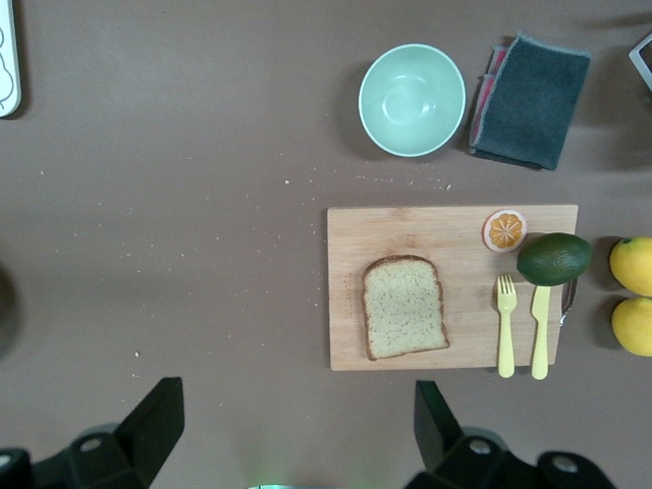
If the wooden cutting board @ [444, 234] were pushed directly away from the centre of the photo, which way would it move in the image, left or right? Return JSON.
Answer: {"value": "right"}
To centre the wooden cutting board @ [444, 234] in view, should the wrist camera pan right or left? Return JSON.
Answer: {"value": "right"}
